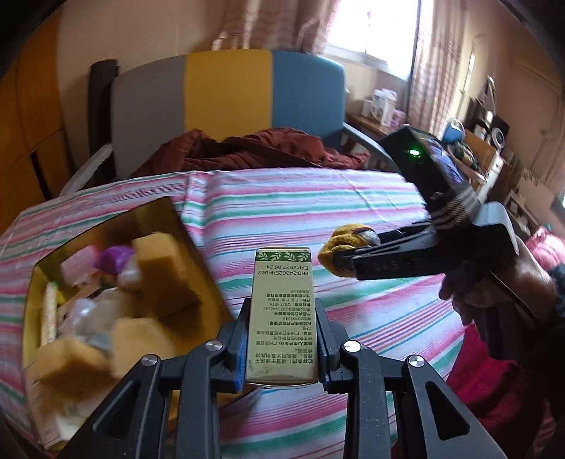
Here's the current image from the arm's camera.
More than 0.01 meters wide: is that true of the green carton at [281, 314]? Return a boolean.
True
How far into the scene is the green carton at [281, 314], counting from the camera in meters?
~0.09 meters.
